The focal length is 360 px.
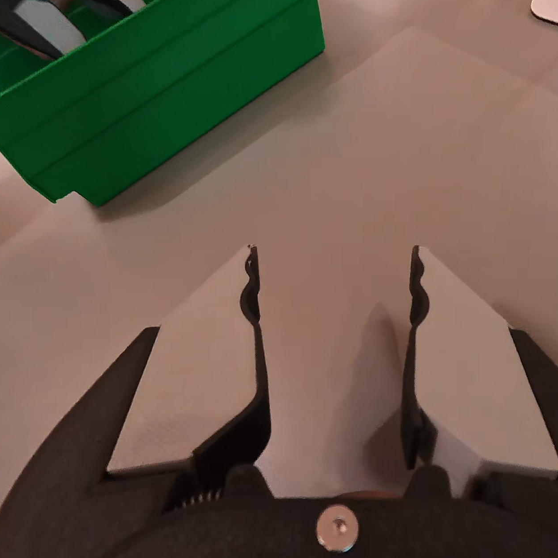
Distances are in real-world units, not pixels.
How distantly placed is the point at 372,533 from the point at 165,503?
0.032 metres

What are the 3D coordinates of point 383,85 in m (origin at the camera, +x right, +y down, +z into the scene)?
(0.092, -0.166, 0.295)

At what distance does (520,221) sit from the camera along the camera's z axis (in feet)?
0.608

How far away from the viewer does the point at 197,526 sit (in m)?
0.052

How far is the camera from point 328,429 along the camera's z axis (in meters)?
0.172

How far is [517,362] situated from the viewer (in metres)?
0.074

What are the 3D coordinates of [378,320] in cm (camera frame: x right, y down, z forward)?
(5.7, 2.3, 19.0)

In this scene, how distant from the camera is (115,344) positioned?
0.838 ft

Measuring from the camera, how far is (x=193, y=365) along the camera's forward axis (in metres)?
0.084

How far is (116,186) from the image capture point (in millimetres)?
342

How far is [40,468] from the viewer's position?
0.221 feet

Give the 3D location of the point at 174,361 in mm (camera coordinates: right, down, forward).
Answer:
(-22, 19, 86)

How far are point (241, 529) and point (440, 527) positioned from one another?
0.091 feet

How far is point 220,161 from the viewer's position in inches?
12.67
